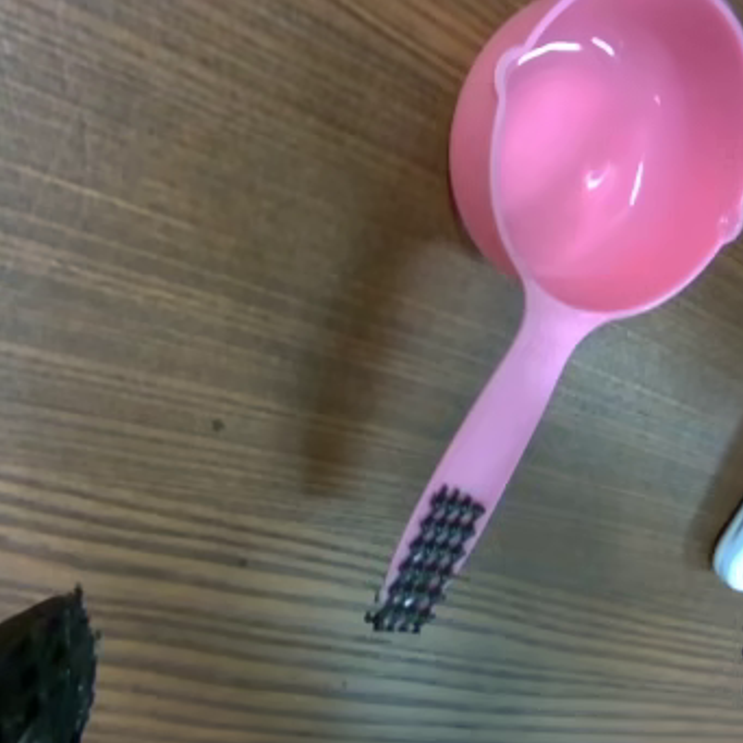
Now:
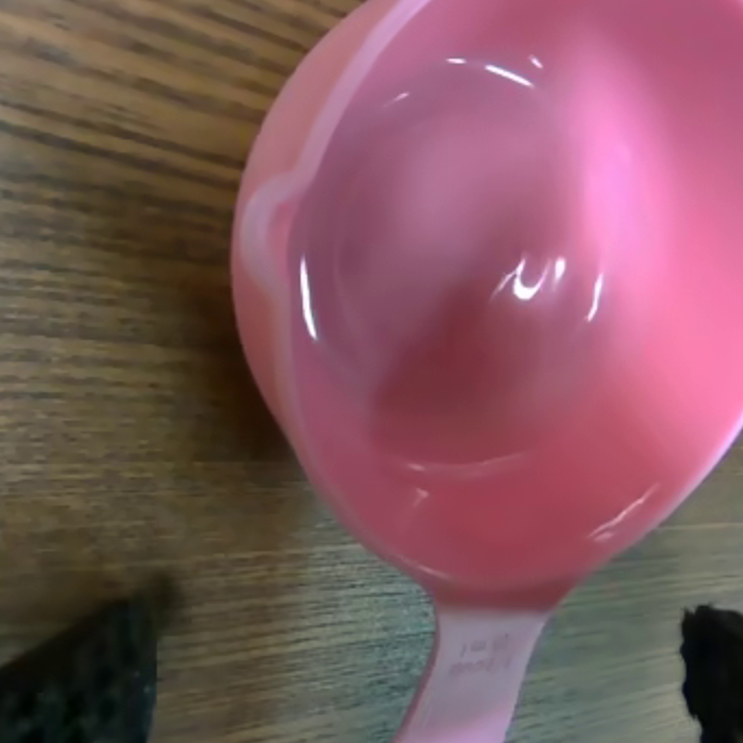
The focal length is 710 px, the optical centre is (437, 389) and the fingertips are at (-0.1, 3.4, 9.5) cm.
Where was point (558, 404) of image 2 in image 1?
[601, 253]
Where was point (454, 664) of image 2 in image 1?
[525, 348]
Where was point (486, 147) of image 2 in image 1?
[585, 92]
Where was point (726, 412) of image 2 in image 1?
[698, 259]
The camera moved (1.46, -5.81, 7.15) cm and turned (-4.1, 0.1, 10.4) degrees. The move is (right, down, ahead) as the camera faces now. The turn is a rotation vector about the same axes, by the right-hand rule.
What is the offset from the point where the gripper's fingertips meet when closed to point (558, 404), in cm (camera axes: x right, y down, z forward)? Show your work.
In image 1: (601, 253)
Lens distortion: small
With the camera's turn undone = (601, 253) rotated by (4.1, -0.1, -10.4) degrees = (570, 172)
Parallax in y = 172 - 404 = -232 px
Pixels from centre = 172 - 389 = -217 px
Depth = (focal length · move down - pixels from centre · move ahead) / parallax = (710 · (-5.81) - (-217) · 7.15) / (-232) = (-4125.1 - (-1551.55)) / (-232) = -2573.55 / (-232) = 11.1 cm
Right of the camera = (x - centre x) · depth / focal length = (558 - 437) · 11.1 / 710 = 1.9 cm
Down from the camera = (y - centre y) · depth / focal length = (404 - 389) · 11.1 / 710 = 0.2 cm
From the fingertips = (right, down, depth) - fingertips = (1.9, 0.2, 11.1) - (-0.1, 3.4, 9.5) = (2.0, -3.2, 1.6) cm
Would the fingertips close on that exact spot? no
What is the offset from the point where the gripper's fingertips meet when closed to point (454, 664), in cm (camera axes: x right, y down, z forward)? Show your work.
In image 1: (525, 348)
Lens distortion: small
With the camera's turn undone = (525, 348) rotated by (4.1, -0.1, -10.4) degrees = (511, 282)
Parallax in y = 282 - 664 = -382 px
Pixels from centre = 282 - 389 = -107 px
Depth = (focal length · move down - pixels from centre · move ahead) / parallax = (710 · (-5.81) - (-107) · 7.15) / (-382) = (-4125.1 - (-765.05)) / (-382) = -3360.05 / (-382) = 8.8 cm
Right of the camera = (x - centre x) · depth / focal length = (454 - 437) · 8.8 / 710 = 0.2 cm
Down from the camera = (y - centre y) · depth / focal length = (664 - 389) · 8.8 / 710 = 3.4 cm
From the fingertips = (right, down, depth) - fingertips = (0.2, 3.4, 8.8) - (-0.1, 3.4, 9.5) = (0.3, 0.0, -0.7) cm
Would the fingertips close on that exact spot? yes
